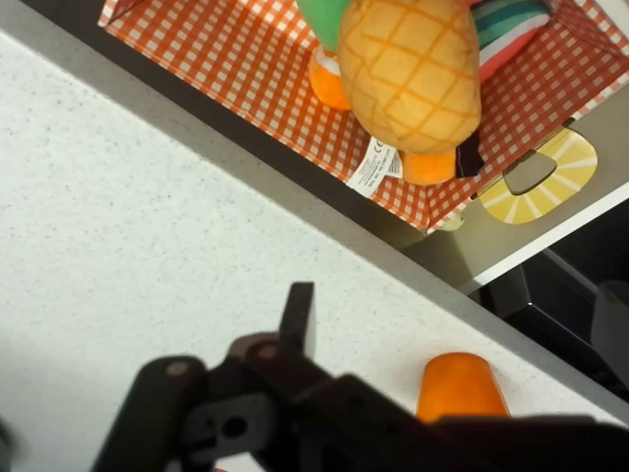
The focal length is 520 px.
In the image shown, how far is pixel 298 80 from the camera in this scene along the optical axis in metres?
0.36

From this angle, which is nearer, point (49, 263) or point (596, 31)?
point (596, 31)

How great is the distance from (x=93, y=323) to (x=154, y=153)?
174mm

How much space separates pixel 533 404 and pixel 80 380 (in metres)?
0.38

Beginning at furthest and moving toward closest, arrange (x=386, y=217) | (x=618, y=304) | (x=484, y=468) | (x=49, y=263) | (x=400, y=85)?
(x=386, y=217) → (x=49, y=263) → (x=400, y=85) → (x=618, y=304) → (x=484, y=468)

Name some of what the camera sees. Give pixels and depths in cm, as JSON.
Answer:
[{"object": "plush pineapple", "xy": [415, 64], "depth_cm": 25.7}, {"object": "red-and-white checked basket", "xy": [228, 57], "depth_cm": 33.0}]

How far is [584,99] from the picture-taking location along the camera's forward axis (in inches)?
11.85

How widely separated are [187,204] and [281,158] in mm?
83

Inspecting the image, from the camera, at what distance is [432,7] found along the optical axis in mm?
250

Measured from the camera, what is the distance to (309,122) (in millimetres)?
351

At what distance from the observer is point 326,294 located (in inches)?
13.62

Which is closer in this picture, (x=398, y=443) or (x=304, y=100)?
(x=398, y=443)

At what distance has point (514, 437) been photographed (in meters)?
0.09

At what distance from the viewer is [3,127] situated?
0.28m

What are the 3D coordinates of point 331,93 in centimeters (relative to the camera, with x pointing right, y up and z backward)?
(1.2, 9.6, -35.0)

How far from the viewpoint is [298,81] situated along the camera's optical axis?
0.36 m

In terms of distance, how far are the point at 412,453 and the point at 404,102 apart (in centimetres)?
21.7

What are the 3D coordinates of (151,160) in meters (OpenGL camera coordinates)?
(-0.086, 0.040, -0.283)
